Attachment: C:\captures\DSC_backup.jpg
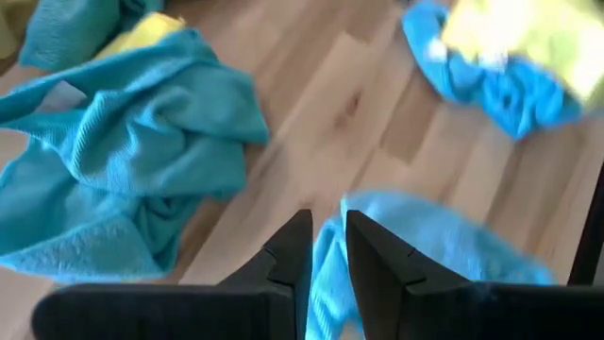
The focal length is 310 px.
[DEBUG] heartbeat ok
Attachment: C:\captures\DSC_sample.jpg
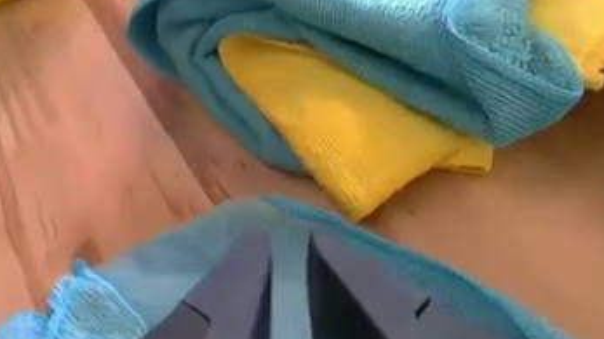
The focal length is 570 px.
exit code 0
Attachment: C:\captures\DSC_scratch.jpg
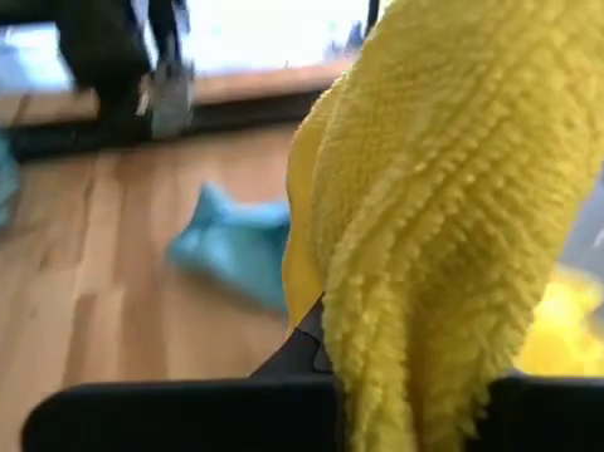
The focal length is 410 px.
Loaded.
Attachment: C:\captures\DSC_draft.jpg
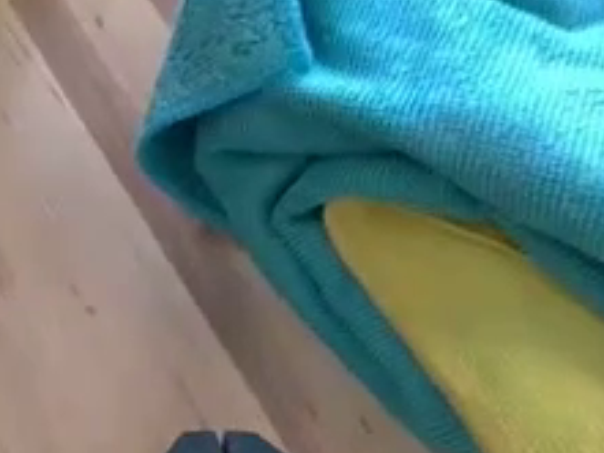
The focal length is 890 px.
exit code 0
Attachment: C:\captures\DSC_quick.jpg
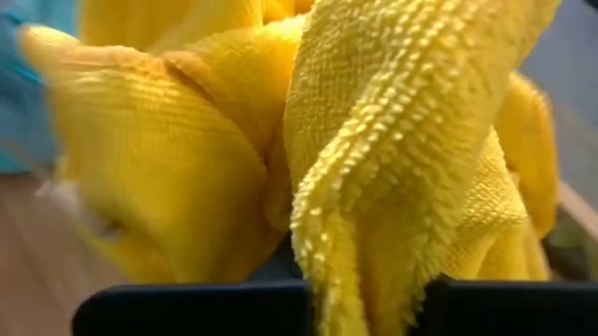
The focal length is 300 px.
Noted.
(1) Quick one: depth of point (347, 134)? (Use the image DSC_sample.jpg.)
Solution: 9.0 inches.
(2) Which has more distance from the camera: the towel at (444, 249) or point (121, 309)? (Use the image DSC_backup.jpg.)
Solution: The towel at (444, 249).
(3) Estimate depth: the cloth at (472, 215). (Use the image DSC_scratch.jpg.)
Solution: 2.5 inches.
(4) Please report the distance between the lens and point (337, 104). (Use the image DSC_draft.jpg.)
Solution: 8.9 inches.
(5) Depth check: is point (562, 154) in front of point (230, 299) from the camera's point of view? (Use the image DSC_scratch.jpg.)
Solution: Yep.
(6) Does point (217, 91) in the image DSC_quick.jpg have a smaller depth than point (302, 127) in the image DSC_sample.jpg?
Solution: Yep.
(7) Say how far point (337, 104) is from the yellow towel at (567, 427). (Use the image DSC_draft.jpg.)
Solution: 3.6 inches.
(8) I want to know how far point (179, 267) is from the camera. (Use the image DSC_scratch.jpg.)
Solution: 17.0 inches.
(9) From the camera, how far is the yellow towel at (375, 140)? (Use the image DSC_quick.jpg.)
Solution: 2.5 inches.
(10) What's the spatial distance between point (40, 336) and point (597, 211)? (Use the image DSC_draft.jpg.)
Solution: 6.8 inches.
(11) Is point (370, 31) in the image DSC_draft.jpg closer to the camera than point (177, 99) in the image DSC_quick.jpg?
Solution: Nope.
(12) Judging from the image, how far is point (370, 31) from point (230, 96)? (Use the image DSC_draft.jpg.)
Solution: 1.5 inches.
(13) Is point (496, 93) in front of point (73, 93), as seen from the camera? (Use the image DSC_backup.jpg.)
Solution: Nope.
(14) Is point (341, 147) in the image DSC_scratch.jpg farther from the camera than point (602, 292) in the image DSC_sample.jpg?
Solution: Nope.
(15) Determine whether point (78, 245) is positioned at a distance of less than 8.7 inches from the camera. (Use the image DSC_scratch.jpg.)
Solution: Nope.
